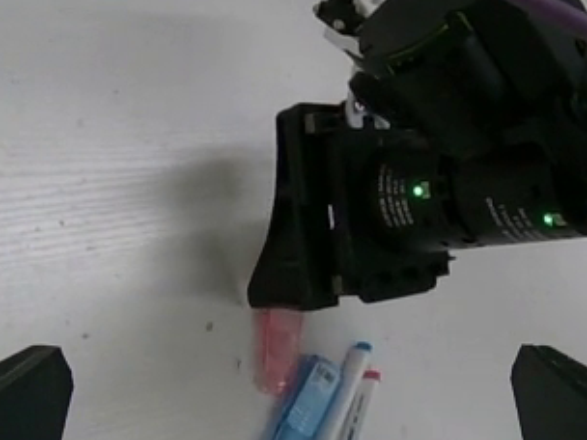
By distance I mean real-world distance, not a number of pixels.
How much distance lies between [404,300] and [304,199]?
16.3 cm

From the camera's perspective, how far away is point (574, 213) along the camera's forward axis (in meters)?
0.280

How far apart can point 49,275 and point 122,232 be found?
4.8 centimetres

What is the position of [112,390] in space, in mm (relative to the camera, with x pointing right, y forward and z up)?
(-93, 386, -88)

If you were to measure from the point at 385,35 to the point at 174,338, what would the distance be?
0.702ft

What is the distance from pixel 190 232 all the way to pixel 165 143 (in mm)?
56

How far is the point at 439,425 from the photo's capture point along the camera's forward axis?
478 mm

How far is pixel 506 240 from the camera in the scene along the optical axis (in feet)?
1.036

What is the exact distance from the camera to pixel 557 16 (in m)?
0.240

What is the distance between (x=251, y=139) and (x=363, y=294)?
163 millimetres

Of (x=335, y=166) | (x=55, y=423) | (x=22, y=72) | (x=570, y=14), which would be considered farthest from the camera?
(x=22, y=72)

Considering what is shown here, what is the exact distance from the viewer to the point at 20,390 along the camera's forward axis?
0.128m

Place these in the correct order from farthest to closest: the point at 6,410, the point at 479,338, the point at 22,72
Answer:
the point at 479,338 → the point at 22,72 → the point at 6,410

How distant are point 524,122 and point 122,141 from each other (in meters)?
0.245

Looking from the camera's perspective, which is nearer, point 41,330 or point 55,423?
point 55,423

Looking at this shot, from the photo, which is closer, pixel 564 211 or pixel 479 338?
pixel 564 211

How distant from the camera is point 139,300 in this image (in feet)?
1.348

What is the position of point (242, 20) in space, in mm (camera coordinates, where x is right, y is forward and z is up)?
(-34, 515, 132)

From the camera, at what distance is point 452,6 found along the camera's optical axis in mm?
255

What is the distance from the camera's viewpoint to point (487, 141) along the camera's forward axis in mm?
281

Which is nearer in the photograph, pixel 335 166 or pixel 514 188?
pixel 514 188

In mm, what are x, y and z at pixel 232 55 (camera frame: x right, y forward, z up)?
(-39, 500, 106)

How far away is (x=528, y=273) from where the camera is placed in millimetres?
567
